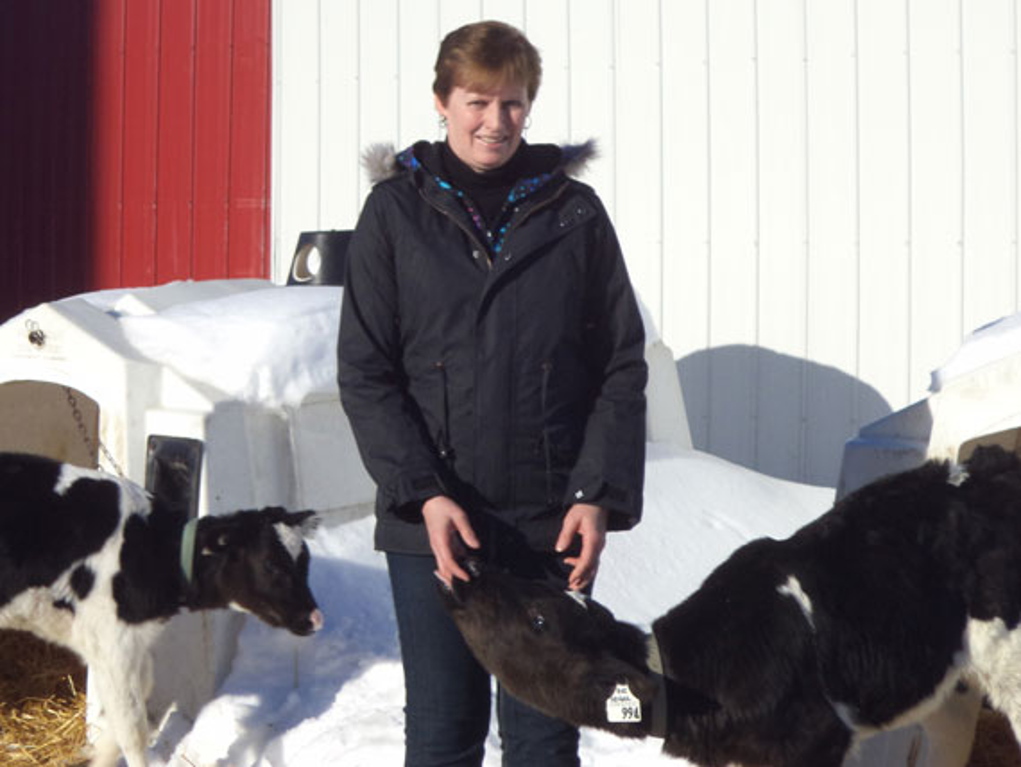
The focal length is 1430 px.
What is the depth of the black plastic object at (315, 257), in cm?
657.8
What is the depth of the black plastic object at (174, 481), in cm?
493.0
